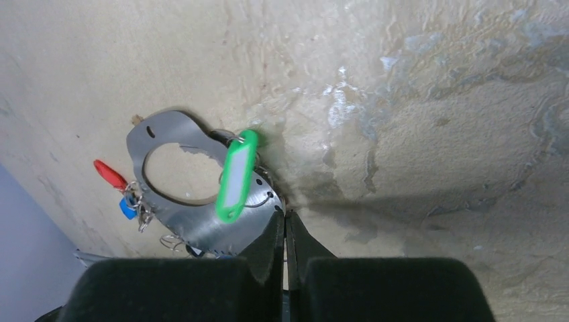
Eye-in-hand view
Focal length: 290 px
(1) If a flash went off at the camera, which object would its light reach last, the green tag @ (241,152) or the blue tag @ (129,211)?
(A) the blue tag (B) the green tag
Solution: A
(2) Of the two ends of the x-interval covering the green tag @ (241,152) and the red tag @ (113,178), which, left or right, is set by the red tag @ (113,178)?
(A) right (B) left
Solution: B
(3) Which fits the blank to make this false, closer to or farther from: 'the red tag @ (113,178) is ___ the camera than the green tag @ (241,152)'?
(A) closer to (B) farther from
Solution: A
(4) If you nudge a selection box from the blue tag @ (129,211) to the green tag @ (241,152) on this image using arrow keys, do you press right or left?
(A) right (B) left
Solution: A
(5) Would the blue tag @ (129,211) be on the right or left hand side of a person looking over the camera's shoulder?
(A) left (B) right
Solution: A
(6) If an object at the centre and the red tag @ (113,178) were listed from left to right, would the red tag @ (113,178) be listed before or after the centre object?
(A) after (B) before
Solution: B
